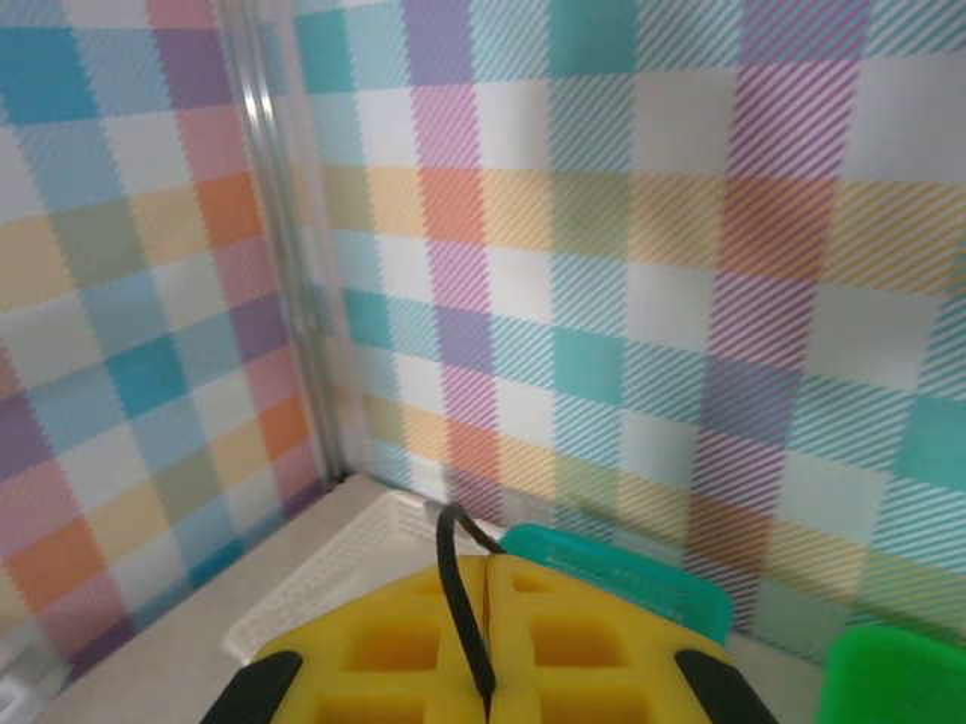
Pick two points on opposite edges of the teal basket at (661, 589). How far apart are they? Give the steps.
Physical span ≈ 25.2 cm
Edges: (517, 526), (731, 619)
Span in pixels = √((731 − 517)² + (619 − 526)²) = 233 px
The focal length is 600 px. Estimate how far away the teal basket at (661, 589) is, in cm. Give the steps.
Depth = focal length × physical span / span in pixels = 600 × 25.2 / 233 = 64.9 cm
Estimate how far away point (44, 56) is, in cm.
60.0
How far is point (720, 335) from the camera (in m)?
0.583
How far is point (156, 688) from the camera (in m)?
0.683
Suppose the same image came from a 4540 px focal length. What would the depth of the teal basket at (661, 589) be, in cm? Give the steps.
Depth = focal length × physical span / span in pixels = 4540 × 25.2 / 233 = 491.0 cm
